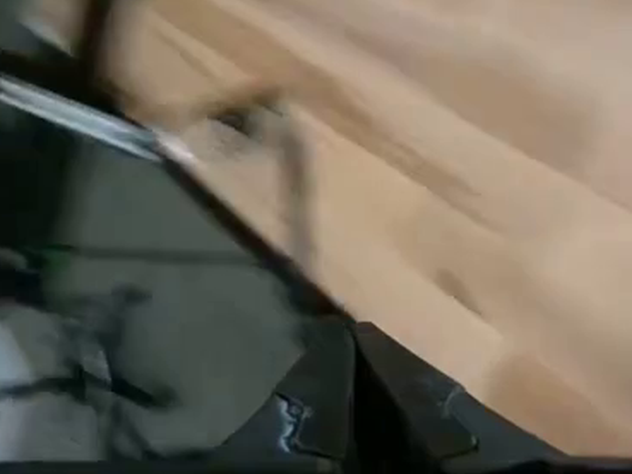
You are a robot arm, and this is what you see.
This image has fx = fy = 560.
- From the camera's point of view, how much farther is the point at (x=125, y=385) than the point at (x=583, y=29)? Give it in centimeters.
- 161.5 cm.
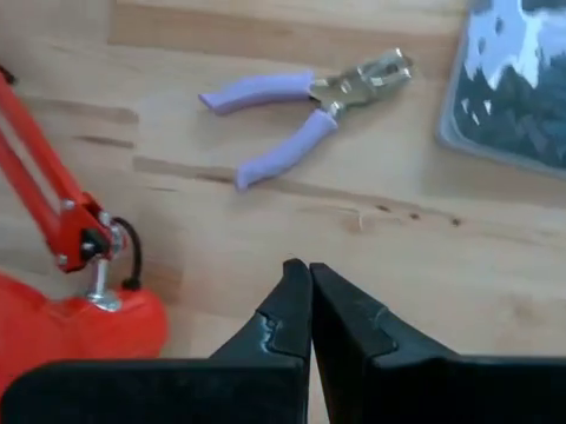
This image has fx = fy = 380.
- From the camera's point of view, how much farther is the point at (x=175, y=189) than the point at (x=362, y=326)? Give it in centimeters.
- 19.6 cm.
